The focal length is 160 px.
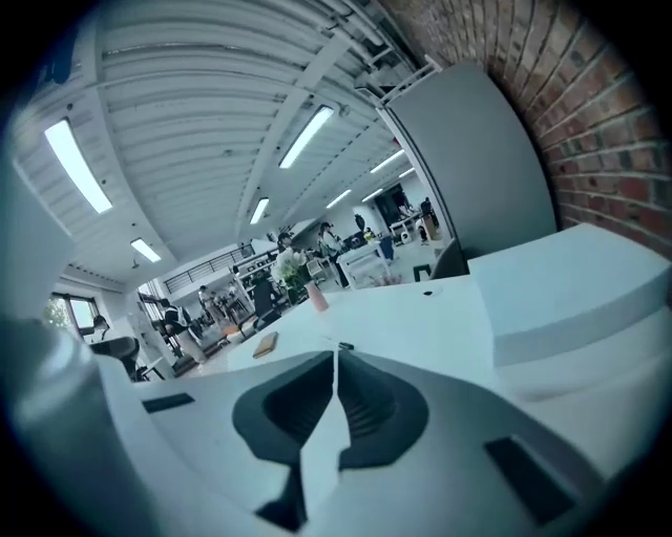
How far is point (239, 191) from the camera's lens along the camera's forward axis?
2813 millimetres

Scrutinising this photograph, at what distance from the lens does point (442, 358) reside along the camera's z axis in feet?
0.668

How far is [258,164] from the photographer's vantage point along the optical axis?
222.5 cm

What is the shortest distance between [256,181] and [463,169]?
125.04 inches

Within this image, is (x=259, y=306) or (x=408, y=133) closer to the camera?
(x=408, y=133)

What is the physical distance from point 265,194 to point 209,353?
4292 millimetres

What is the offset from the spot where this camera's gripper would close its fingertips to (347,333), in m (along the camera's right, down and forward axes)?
(0.033, 0.114, 0.307)

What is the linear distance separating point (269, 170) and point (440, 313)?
3513 millimetres

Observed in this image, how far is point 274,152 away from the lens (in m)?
2.247

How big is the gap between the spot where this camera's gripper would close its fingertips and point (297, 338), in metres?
0.465

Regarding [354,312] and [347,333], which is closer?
[347,333]

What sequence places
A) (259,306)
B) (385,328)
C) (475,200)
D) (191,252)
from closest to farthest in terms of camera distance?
1. (385,328)
2. (475,200)
3. (259,306)
4. (191,252)

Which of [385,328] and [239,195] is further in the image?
[239,195]

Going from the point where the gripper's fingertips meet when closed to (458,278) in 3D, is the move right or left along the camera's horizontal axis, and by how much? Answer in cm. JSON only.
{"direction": "right", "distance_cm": 34.4}

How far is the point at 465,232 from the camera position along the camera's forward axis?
62.2 cm

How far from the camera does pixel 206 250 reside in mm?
3791

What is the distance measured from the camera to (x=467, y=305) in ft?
0.898

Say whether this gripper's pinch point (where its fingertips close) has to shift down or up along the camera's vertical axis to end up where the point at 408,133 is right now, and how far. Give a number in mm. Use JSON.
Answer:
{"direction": "up", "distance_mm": 712}

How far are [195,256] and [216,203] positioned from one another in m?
2.063

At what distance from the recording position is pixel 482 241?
58.4 centimetres

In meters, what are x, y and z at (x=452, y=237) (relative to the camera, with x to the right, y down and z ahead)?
(0.563, -0.167, 0.673)

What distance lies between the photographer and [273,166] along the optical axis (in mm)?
2607

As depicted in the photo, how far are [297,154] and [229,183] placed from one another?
4.646ft

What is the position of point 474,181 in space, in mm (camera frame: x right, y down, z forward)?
(593, -390, 507)

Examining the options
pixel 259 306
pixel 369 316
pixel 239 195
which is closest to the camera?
pixel 369 316

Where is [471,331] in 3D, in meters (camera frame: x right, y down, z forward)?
(0.229, 0.103, 0.213)

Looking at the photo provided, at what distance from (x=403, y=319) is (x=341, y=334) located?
0.564 ft
